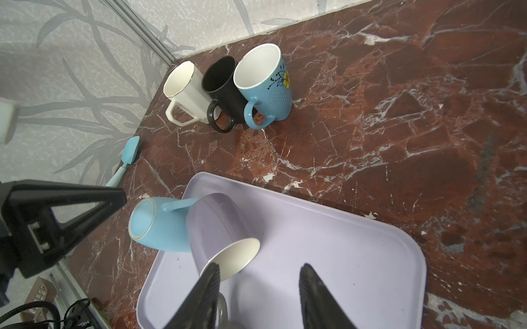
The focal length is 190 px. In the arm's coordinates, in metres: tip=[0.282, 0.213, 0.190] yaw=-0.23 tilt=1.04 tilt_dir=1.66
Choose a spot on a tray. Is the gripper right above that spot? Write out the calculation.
Tray: at (342, 256)
Where the gripper would land: (323, 271)
Error right in the picture ≈ 0.026 m
Error up in the picture ≈ 0.014 m
Picture right, in the arm's axes = (cos(yaw), sin(yaw)) = (cos(-0.23), sin(-0.23)) = (0.974, -0.228)
Picture up, in the arm's axes = (-sin(yaw), cos(yaw)) = (0.228, 0.974)
Move = error right × picture right + error up × picture up = 0.026 × (0.974, -0.228) + 0.014 × (0.228, 0.974) = (0.029, 0.008) m
Target = tip + move = (0.282, 0.213) + (0.029, 0.008) = (0.311, 0.221) m
Distance to move = √(0.029² + 0.008²) = 0.030 m
Lined up (within 0.02 m)? 0.030 ≥ 0.02, so no
